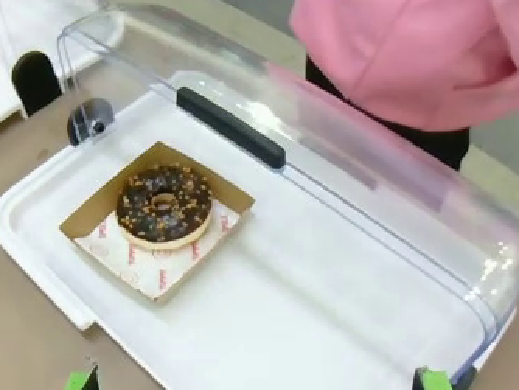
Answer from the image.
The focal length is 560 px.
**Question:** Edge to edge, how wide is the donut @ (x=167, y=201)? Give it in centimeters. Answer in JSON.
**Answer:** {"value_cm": 9.3}

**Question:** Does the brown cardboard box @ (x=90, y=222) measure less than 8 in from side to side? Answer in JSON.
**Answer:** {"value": true}

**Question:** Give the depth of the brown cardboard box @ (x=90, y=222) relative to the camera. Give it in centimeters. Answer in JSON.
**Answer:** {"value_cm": 53.8}

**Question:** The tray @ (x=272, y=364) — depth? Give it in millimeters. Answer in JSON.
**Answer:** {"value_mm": 469}

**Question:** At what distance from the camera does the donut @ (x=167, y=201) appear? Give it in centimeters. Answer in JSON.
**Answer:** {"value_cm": 53.7}

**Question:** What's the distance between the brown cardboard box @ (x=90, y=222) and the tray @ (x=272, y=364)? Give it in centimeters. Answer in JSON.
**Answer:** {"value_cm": 22.3}

